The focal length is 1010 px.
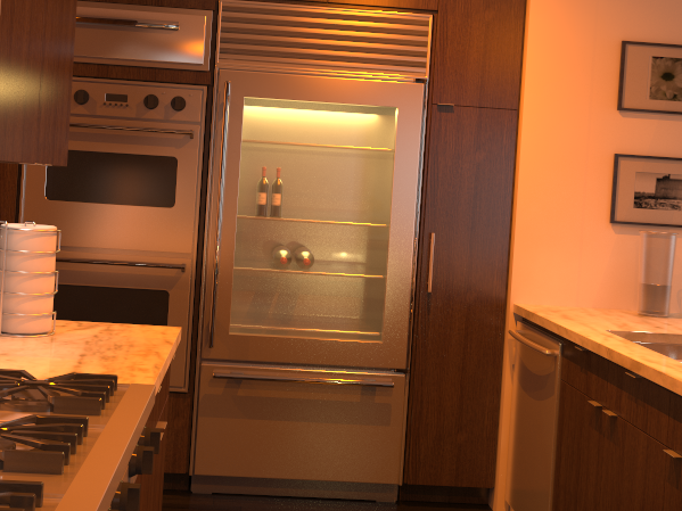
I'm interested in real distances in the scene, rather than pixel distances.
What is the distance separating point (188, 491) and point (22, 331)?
1.98 m

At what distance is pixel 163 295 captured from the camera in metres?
4.27

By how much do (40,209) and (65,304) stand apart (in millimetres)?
412

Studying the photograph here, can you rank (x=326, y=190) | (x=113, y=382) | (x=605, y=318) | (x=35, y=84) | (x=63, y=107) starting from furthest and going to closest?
1. (x=326, y=190)
2. (x=605, y=318)
3. (x=63, y=107)
4. (x=35, y=84)
5. (x=113, y=382)

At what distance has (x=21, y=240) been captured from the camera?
2643mm

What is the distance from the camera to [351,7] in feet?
14.0

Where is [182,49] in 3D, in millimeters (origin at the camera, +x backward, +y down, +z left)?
(-4199, -869, 668)

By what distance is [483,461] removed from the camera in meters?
4.46

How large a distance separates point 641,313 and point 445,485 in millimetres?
1113

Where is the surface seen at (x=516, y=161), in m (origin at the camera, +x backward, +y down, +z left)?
(-4.39, -0.41, -0.76)

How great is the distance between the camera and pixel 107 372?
2.27 metres

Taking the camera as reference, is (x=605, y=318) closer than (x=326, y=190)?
Yes

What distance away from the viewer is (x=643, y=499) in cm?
297

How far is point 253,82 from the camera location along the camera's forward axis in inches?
166

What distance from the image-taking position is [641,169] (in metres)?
4.37

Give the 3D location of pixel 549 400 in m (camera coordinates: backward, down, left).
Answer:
(-3.86, 0.54, -0.78)

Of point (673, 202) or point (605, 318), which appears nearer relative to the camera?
point (605, 318)

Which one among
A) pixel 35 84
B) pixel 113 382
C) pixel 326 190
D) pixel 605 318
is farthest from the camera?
pixel 326 190

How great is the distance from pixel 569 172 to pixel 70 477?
3.26 m

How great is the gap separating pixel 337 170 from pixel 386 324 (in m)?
0.69

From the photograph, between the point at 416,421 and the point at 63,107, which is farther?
the point at 416,421

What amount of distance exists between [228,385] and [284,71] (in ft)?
4.45

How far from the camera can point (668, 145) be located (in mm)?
4390
